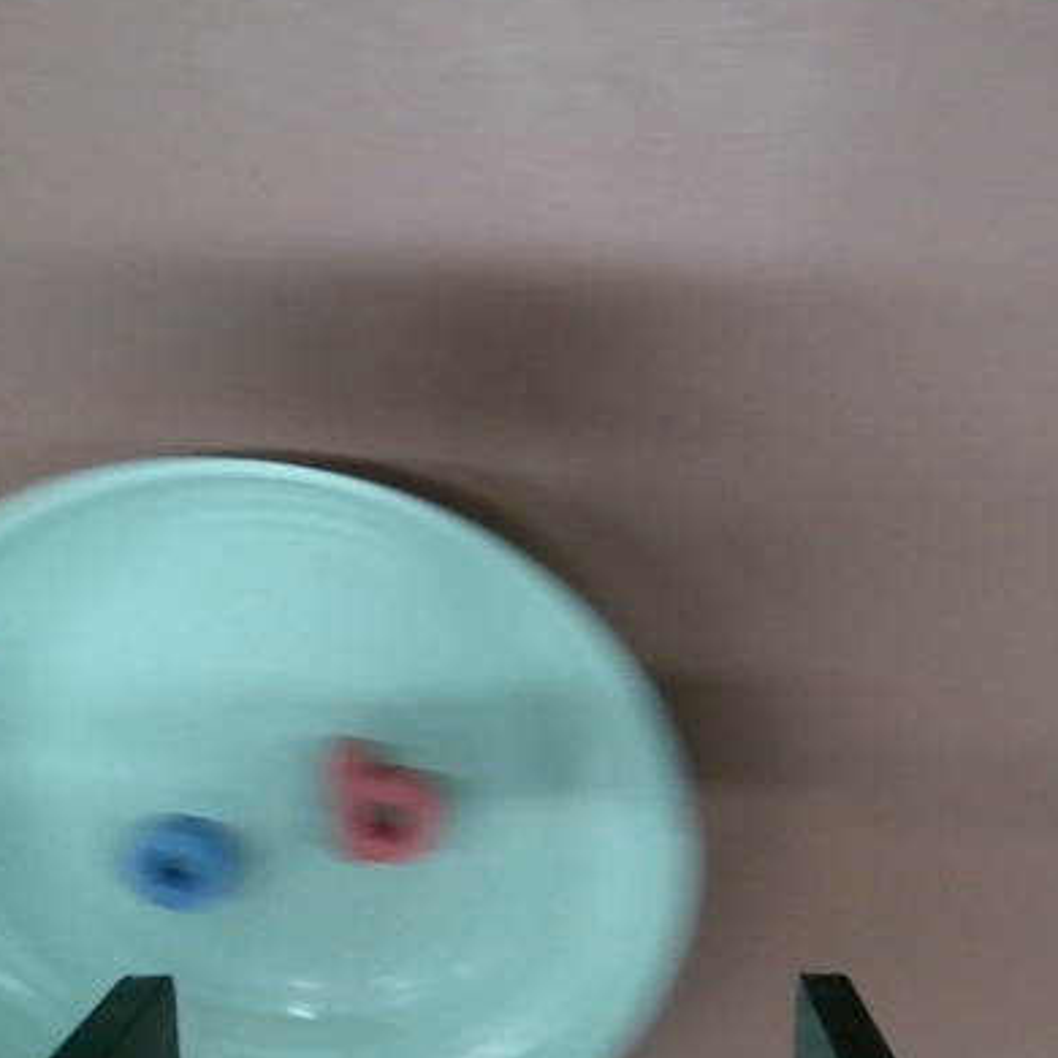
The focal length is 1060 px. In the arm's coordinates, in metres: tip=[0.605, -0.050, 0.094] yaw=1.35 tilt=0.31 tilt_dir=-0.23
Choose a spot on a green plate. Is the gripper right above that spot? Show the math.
Green plate: pixel (93, 703)
Going straight down, the gripper lands at: (511, 713)
Gap right in the picture ≈ -0.098 m
Gap up in the picture ≈ 0.005 m
Picture right, in the arm's axes = (cos(yaw), sin(yaw)) = (cos(1.35), sin(1.35)) = (0.219, 0.976)
Picture up, in the arm's axes = (-sin(yaw), cos(yaw)) = (-0.976, 0.219)
Move = gap right × picture right + gap up × picture up = -0.098 × (0.219, 0.976) + 0.005 × (-0.976, 0.219) = (-0.026, -0.095) m
New position = tip + move = (0.605, -0.050) + (-0.026, -0.095) = (0.579, -0.145) m
Length of the move = √((-0.026)² + (-0.095)²) = 0.098 m
Lined up (within 0.02 m)? 0.098 ≥ 0.02, so no
